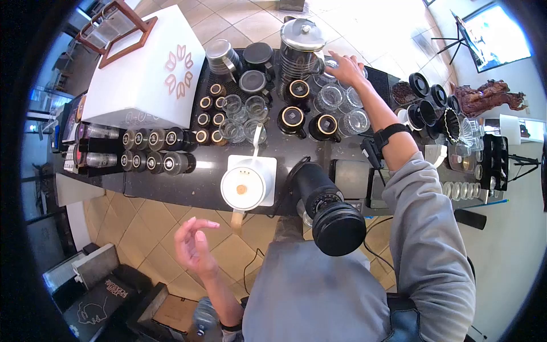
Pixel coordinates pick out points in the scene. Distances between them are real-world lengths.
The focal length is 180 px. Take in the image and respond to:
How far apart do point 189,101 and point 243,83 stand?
20.1 cm

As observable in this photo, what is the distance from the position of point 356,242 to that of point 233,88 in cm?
57.0

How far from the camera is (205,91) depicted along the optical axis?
1.718 feet

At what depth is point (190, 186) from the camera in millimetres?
540

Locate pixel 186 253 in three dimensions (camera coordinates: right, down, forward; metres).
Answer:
(-0.160, 0.127, 0.222)

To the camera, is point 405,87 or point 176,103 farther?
point 405,87

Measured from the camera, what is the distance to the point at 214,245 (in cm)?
138.9

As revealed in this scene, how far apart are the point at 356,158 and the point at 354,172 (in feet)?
0.163

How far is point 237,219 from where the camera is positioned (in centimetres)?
37.9

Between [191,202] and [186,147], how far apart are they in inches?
7.72

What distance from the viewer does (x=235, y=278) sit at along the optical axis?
149.2 centimetres

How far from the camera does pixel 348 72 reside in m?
0.386

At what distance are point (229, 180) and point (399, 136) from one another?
0.356 m

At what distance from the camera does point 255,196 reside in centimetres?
37.3

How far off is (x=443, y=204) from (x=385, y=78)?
63.0 cm

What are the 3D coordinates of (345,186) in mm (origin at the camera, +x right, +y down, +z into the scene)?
(201, 46, 591)

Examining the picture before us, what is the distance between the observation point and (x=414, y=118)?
520 mm

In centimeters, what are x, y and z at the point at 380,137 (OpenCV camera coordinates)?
(18.5, -7.1, 31.2)

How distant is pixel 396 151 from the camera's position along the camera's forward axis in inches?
11.16

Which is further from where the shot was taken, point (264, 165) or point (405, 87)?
point (405, 87)
